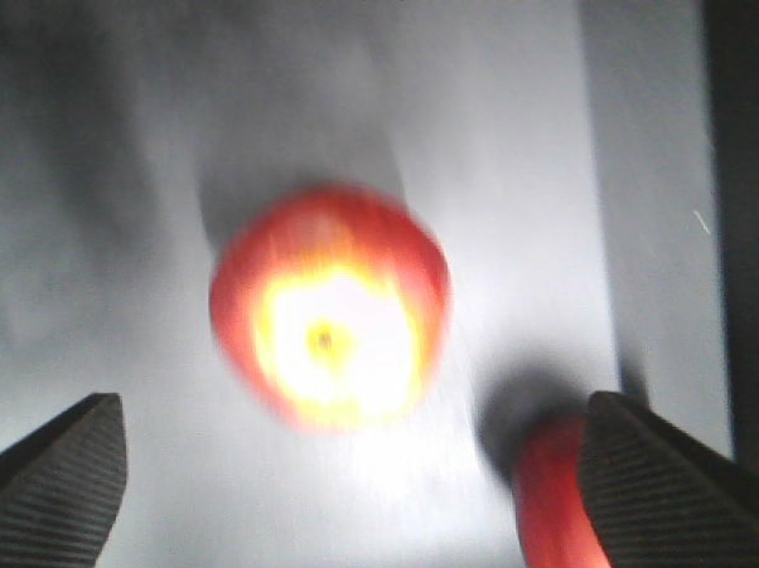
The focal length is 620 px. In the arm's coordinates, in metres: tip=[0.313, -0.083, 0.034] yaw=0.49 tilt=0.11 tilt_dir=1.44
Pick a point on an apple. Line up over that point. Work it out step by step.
Apple: at (328, 292)
Where the gripper would land: (339, 344)
Gap right in the picture ≈ -0.004 m
Gap up in the picture ≈ 0.014 m
Picture right, in the arm's axes = (cos(yaw), sin(yaw)) = (cos(0.49), sin(0.49)) = (0.882, 0.471)
Picture up, in the arm's axes = (-sin(yaw), cos(yaw)) = (-0.471, 0.882)
Move = gap right × picture right + gap up × picture up = -0.004 × (0.882, 0.471) + 0.014 × (-0.471, 0.882) = (-0.010, 0.010) m
Target = tip + move = (0.313, -0.083) + (-0.010, 0.010) = (0.303, -0.073) m
Distance to move = √((-0.010)² + 0.010²) = 0.014 m
Lined up before the move (within 0.02 m)? 0.014 < 0.02, so yes
